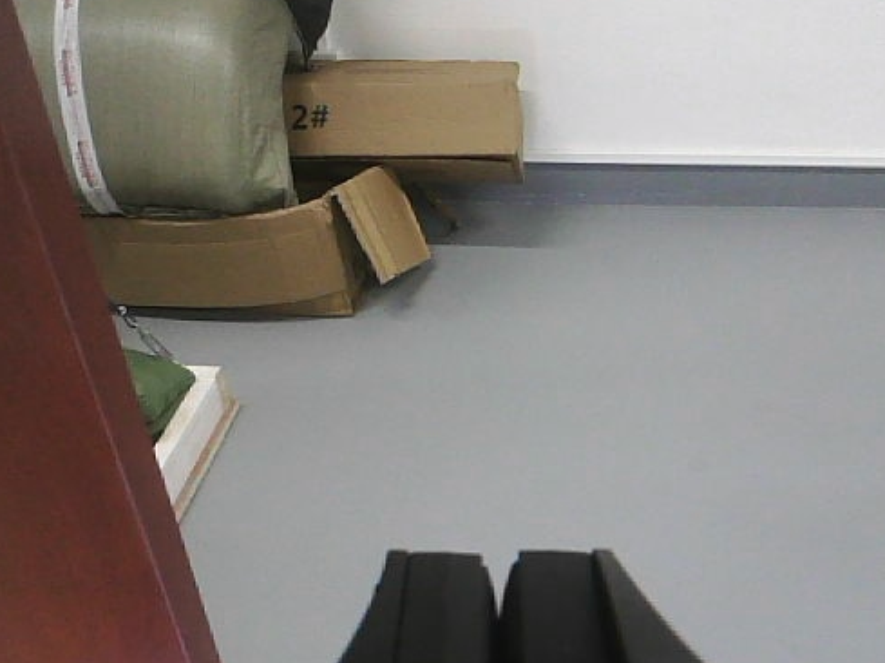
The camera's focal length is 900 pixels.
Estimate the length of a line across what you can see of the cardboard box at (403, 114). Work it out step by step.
Actual span ≈ 27.8 cm
Opposite edges: (403, 60), (403, 178)
Apparent span = 178 − 60 = 118 px
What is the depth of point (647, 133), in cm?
220.6
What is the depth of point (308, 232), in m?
1.757
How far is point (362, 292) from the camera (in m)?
1.971
